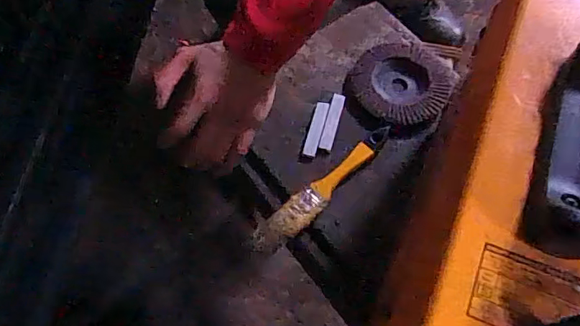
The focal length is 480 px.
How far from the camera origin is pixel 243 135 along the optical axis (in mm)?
456

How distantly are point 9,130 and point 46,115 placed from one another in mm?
47

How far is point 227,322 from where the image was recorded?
0.661m

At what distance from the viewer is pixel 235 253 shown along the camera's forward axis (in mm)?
695

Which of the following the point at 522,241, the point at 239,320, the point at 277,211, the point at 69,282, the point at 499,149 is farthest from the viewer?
the point at 239,320

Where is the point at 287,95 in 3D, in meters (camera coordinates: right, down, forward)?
(-0.003, -0.069, 0.493)

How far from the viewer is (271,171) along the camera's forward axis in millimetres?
454

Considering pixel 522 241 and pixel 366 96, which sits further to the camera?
pixel 366 96

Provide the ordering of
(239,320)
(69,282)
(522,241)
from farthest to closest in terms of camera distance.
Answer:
(239,320) > (69,282) > (522,241)

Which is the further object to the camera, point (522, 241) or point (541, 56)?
point (541, 56)

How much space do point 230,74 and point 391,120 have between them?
0.533 feet

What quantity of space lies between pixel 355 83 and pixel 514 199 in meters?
0.279

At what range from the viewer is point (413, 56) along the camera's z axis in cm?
52.1

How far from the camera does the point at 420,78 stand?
1.640ft

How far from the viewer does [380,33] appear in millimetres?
533

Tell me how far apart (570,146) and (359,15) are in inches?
13.51

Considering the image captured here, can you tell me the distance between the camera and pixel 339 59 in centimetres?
51.9

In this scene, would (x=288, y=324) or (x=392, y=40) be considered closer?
(x=392, y=40)

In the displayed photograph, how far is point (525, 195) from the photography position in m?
0.242

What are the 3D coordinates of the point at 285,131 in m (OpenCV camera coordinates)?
(-0.004, -0.031, 0.474)

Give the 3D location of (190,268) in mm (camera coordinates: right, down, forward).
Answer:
(-139, 148, 671)

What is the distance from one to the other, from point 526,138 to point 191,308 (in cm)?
51.9

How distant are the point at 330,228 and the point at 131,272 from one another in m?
0.333
